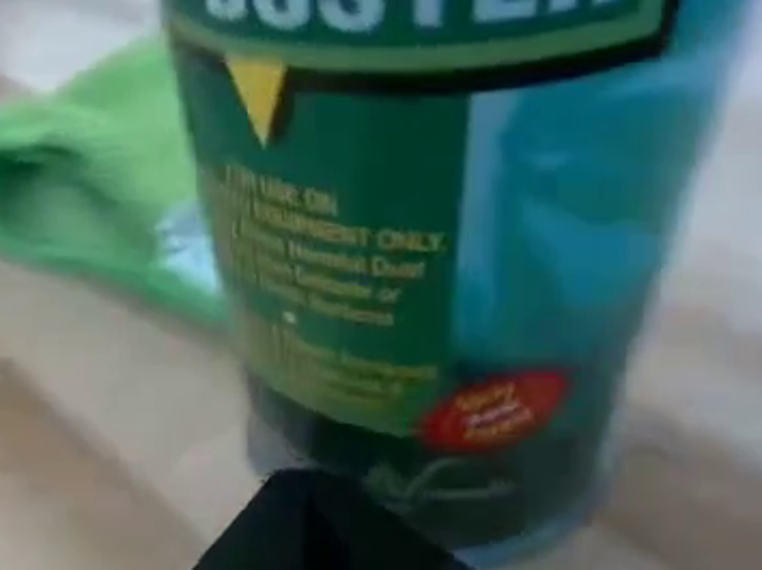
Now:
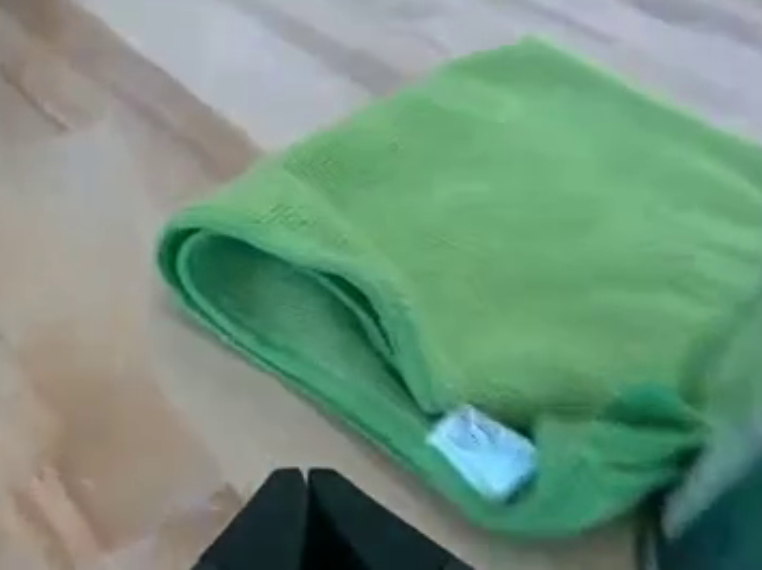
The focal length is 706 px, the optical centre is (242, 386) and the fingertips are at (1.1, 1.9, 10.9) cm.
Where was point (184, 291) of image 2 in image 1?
out of view
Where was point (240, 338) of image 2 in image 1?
[14, 245]
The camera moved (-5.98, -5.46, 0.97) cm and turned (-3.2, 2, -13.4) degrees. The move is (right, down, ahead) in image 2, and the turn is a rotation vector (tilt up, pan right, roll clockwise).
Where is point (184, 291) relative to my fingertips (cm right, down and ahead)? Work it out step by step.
In image 1: out of view, so can't triangulate
Depth ~ 19.1 cm
Right of the camera = (x - centre x) * depth / focal length = (184 - 242) * 19.1 / 706 = -1.6 cm
Down from the camera = (y - centre y) * depth / focal length = (291 - 386) * 19.1 / 706 = -2.6 cm
Offset = (right, down, depth) - fingertips = (-1.6, -2.6, 19.1) - (1.1, 1.9, 10.9) = (-2.7, -4.5, 8.2) cm
Between the fingers? no
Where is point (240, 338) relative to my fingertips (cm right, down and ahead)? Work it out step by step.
In image 1: (14, 245)
Lens distortion: small
Corrected for the turn = (14, 245) rotated by (3.2, -2, 13.4) degrees = (28, 148)
Parallax in x = 28 - 240 = -212 px
Pixels from centre = 28 - 242 = -214 px
Depth = (focal length * move right - pixels from centre * move ahead) / parallax = (706 * (-5.98) - (-214) * 0.97) / (-212) = (-4221.88 - (-207.58)) / (-212) = -4014.3 / (-212) = 18.9 cm
Right of the camera = (x - centre x) * depth / focal length = (240 - 242) * 18.9 / 706 = -0.1 cm
Down from the camera = (y - centre y) * depth / focal length = (338 - 386) * 18.9 / 706 = -1.3 cm
Offset = (right, down, depth) - fingertips = (-0.1, -1.3, 18.9) - (1.1, 1.9, 10.9) = (-1.2, -3.2, 8.0) cm
Between the fingers? no
